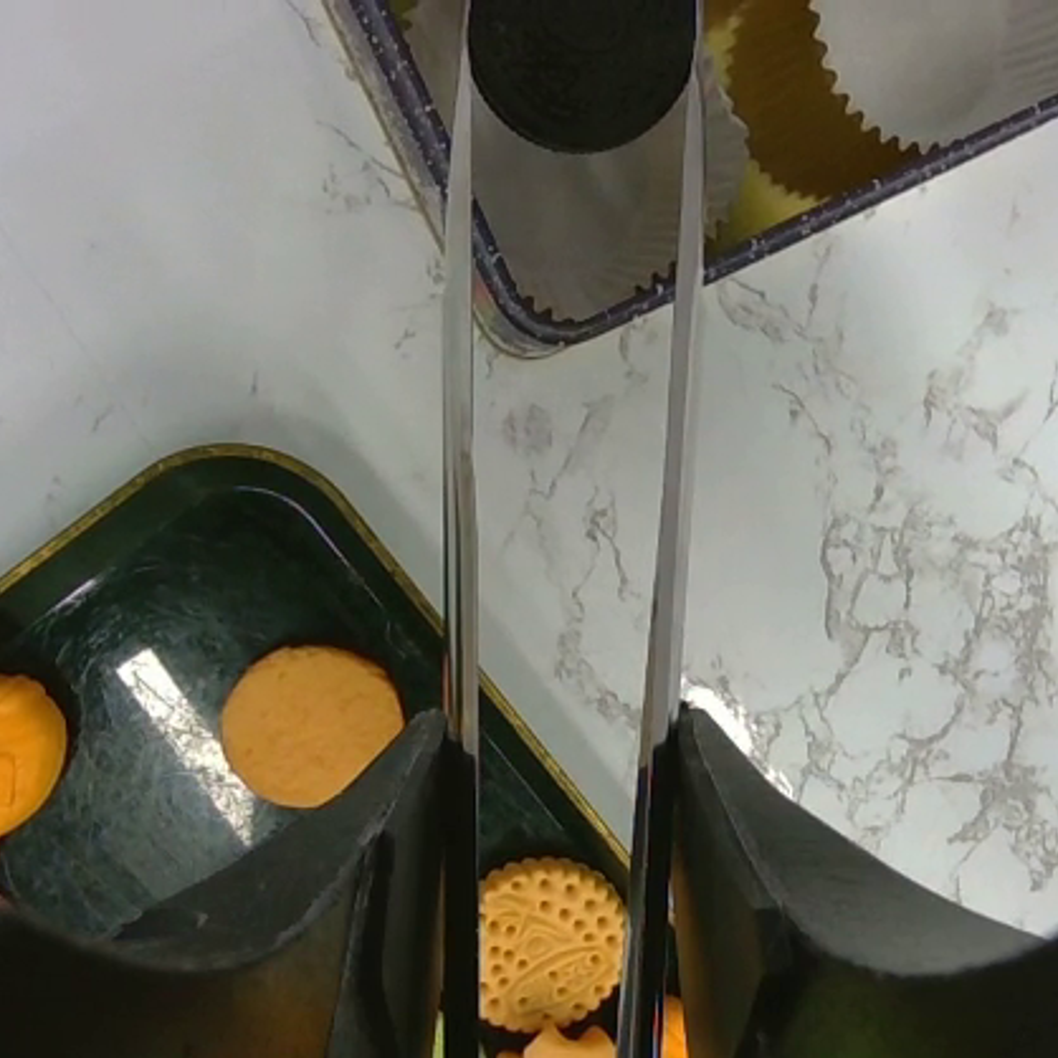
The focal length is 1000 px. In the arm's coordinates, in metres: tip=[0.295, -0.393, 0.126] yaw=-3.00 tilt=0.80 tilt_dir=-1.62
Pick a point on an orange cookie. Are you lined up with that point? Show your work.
Orange cookie: pixel (312, 709)
Spot straight below the gripper: (484, 640)
Gap right in the picture ≈ -0.043 m
Gap up in the picture ≈ -0.014 m
Picture right, in the arm's axes = (cos(yaw), sin(yaw)) = (cos(-3.00), sin(-3.00)) = (-0.990, -0.141)
Picture up, in the arm's axes = (-sin(yaw), cos(yaw)) = (0.141, -0.990)
Move = gap right * picture right + gap up * picture up = -0.043 * (-0.990, -0.141) + (-0.014) * (0.141, -0.990) = (0.041, 0.020) m
Goal = tip + move = (0.295, -0.393) + (0.041, 0.020) = (0.336, -0.373) m
Distance to move = sqrt(0.041^2 + 0.020^2) = 0.046 m
Lined up (within 0.02 m)? 0.046 >= 0.02, so no
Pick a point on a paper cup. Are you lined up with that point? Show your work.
Paper cup: pixel (930, 69)
Spot straight below the gripper: (484, 640)
Gap right in the picture ≈ 0.102 m
Gap up in the picture ≈ 0.136 m
Picture right, in the arm's axes = (cos(yaw), sin(yaw)) = (cos(-3.00), sin(-3.00)) = (-0.990, -0.141)
Picture up, in the arm's axes = (-sin(yaw), cos(yaw)) = (0.141, -0.990)
Move = gap right * picture right + gap up * picture up = 0.102 * (-0.990, -0.141) + 0.136 * (0.141, -0.990) = (-0.082, -0.149) m
Goal = tip + move = (0.295, -0.393) + (-0.082, -0.149) = (0.213, -0.542) m
Distance to move = sqrt((-0.082)^2 + (-0.149)^2) = 0.170 m
Lined up (within 0.02 m)? 0.170 >= 0.02, so no
